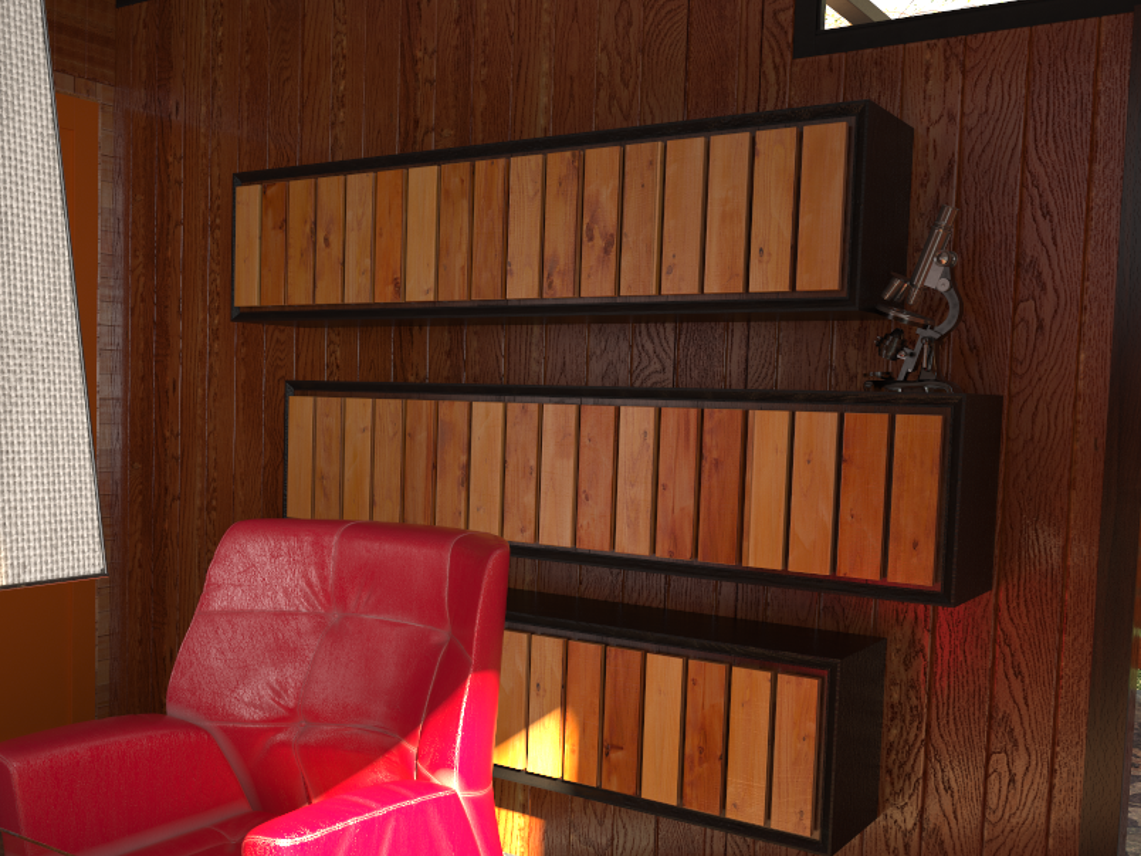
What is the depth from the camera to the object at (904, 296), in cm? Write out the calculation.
Edge pixels: (944, 205), (922, 390)
Physical size across the view ≈ 35.6 cm
Apparent size = √((944 − 922)² + (390 − 205)²) = 186 px
Focal length ≈ 1260 px
Depth = focal length × physical size / apparent size = 1260 × 35.6 / 186 = 241.2 cm
